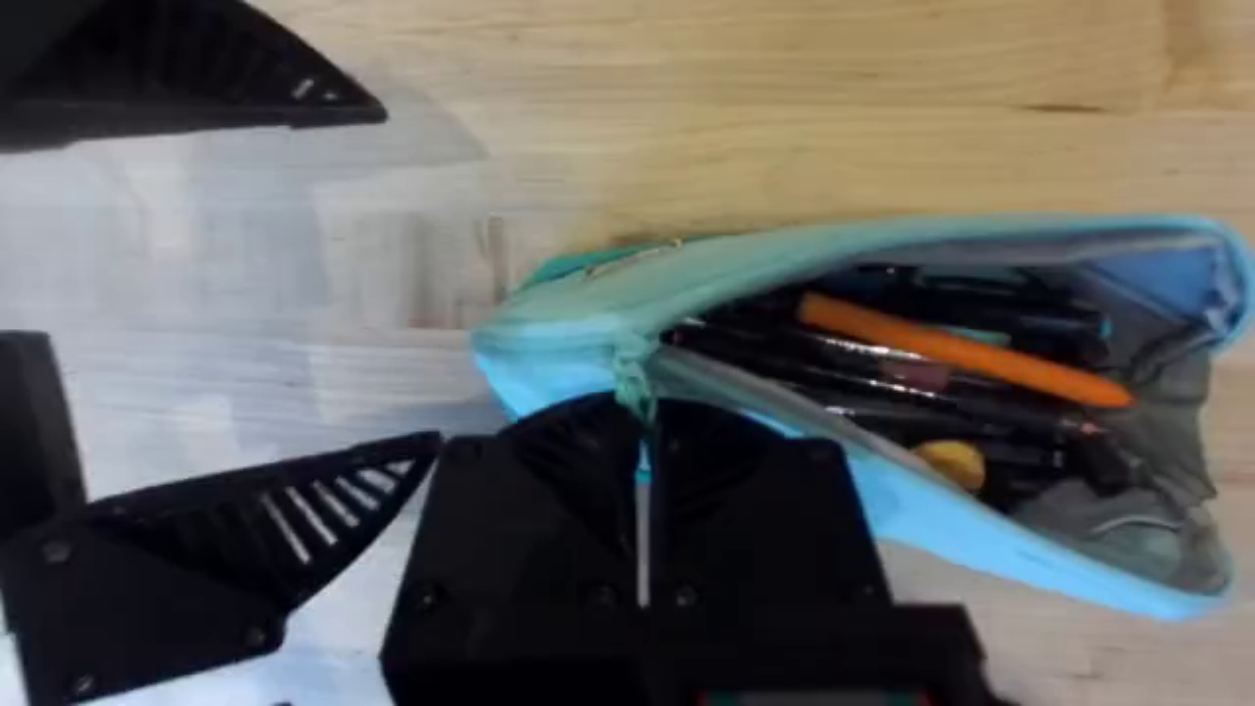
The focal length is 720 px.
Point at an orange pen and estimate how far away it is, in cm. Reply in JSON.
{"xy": [963, 348], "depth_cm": 23.0}
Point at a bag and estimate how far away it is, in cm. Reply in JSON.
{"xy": [885, 393], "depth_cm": 23.7}
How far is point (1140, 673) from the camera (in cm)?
26.8
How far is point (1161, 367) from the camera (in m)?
0.225
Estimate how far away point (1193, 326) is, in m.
0.215
